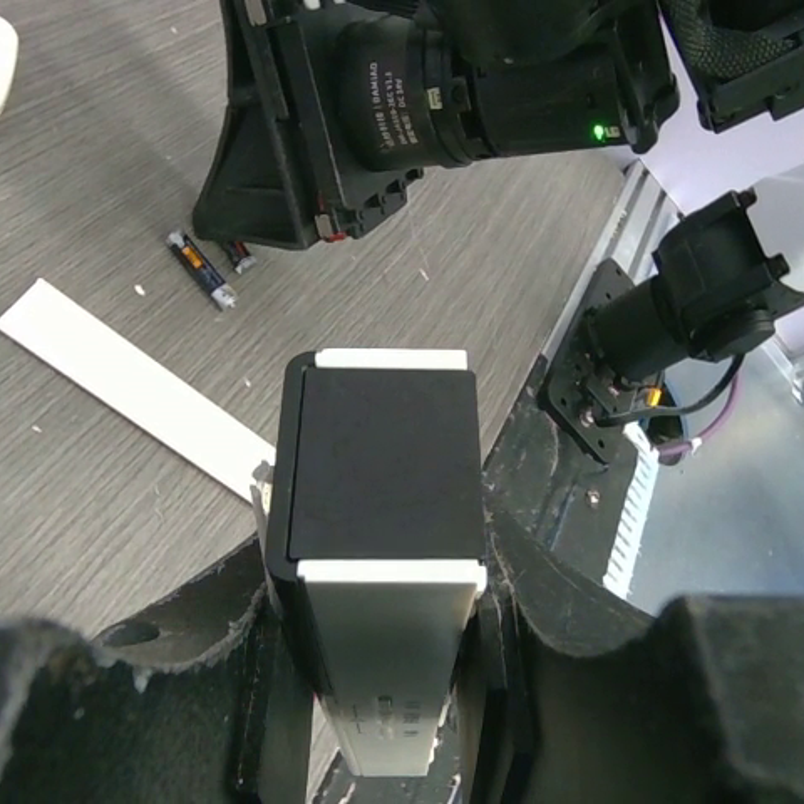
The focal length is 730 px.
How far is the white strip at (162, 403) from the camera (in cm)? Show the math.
True span ~ 11.5 cm
Edges: (17, 302), (255, 468)
Span in pixels = sqrt((255 - 17)**2 + (468 - 302)**2) = 290 px
Distance from the camera = focal length * true span / span in pixels = 730 * 11.5 / 290 = 28.9 cm
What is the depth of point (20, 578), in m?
0.245
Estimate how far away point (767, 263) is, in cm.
41.8
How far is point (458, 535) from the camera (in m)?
0.074
